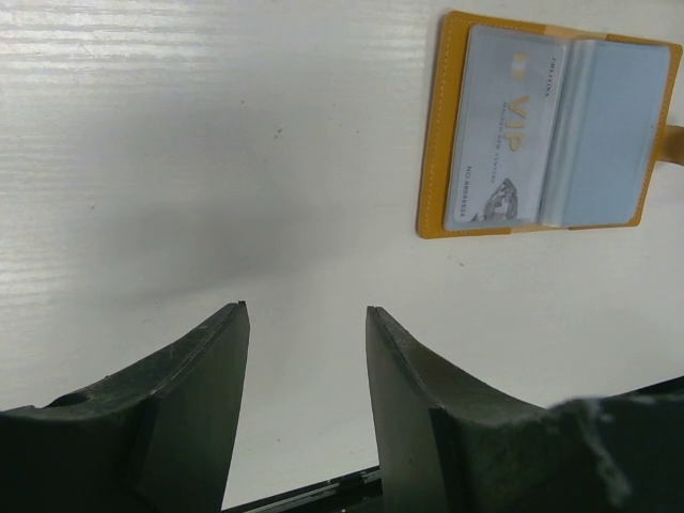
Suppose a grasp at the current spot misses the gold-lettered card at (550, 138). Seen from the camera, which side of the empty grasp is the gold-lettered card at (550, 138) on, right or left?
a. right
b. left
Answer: a.
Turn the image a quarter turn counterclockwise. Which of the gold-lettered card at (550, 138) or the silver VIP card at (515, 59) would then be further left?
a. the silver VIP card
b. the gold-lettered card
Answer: a.
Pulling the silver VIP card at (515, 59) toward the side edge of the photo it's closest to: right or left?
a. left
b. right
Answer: b.
